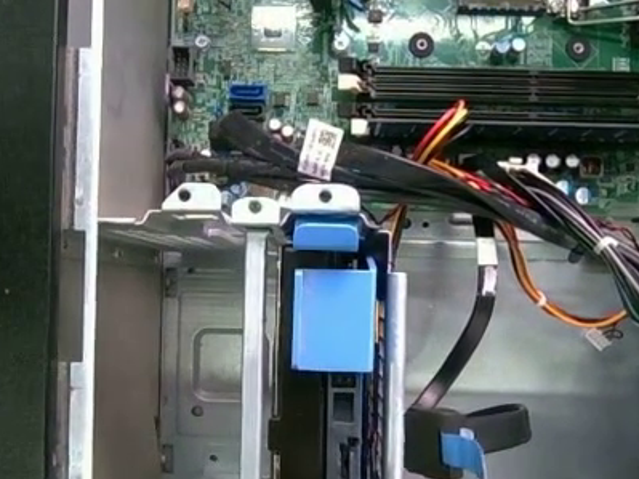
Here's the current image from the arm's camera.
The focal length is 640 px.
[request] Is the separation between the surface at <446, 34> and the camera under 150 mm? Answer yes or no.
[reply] no
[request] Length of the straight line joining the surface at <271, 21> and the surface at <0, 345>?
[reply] ~216 mm
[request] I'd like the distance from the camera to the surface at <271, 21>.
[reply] ~311 mm
